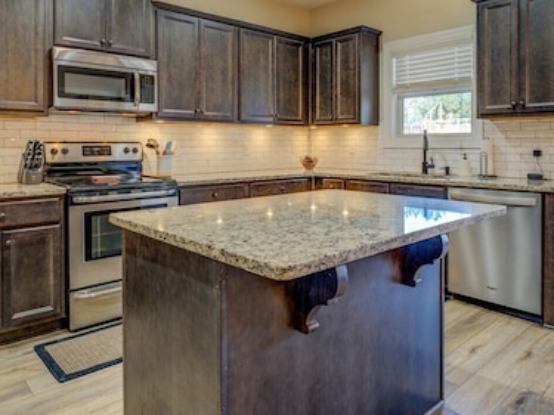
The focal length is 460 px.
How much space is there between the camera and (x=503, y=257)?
353 cm

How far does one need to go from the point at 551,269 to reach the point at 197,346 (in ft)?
9.26

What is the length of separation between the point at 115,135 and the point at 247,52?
1.55m

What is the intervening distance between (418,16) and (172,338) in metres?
4.14

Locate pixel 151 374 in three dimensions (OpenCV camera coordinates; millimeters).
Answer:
(-448, 586, 1660)

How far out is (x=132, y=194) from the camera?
10.9 ft

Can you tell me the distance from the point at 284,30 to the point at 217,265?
451 cm

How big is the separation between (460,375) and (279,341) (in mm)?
1564

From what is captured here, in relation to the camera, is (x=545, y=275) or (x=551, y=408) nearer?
(x=551, y=408)

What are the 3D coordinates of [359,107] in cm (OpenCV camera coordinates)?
(84, -103, 470)

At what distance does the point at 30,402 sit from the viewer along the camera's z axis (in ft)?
7.55

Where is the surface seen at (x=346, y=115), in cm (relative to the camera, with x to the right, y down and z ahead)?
(72, -97, 481)

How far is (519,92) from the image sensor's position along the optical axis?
357cm

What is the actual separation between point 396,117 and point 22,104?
3497 mm

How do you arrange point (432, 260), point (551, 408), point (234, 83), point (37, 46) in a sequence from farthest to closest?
point (234, 83)
point (37, 46)
point (551, 408)
point (432, 260)

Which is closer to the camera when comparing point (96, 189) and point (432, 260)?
point (432, 260)

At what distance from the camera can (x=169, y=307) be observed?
5.04ft

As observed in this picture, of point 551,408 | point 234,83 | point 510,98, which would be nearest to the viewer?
point 551,408

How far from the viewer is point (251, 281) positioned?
4.55 ft

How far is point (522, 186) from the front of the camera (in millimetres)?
3323

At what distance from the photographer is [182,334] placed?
148 cm

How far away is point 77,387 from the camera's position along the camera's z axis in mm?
2442

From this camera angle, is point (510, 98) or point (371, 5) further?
point (371, 5)
